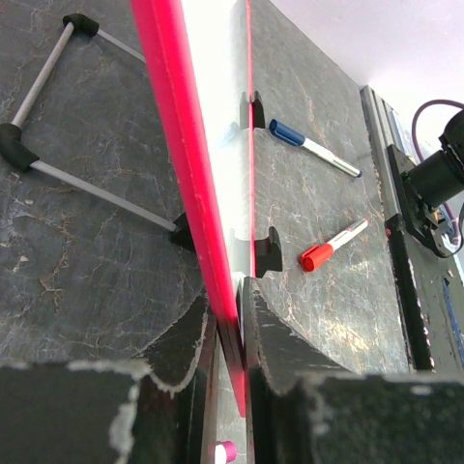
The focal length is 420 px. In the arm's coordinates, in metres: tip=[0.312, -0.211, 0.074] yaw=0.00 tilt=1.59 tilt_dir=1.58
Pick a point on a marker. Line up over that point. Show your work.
Marker: pixel (283, 132)
Where the gripper would land: (144, 357)
Gap right in the image ≈ 0.109 m
Gap up in the image ≈ 0.261 m
Image right, in the arm's axes = (cos(yaw), sin(yaw)) = (cos(0.00), sin(0.00)) = (1.000, 0.000)
Image up, in the arm's axes = (-sin(yaw), cos(yaw)) = (0.000, 1.000)
Move = gap right * image right + gap up * image up = 0.109 * (1.000, 0.000) + 0.261 * (0.000, 1.000) = (0.109, 0.261) m
Target = tip + move = (0.312, -0.211) + (0.109, 0.261) = (0.421, 0.050) m
Length of the move = sqrt(0.109^2 + 0.261^2) = 0.283 m
Lined up before the move (within 0.02 m)? 0.283 >= 0.02, so no
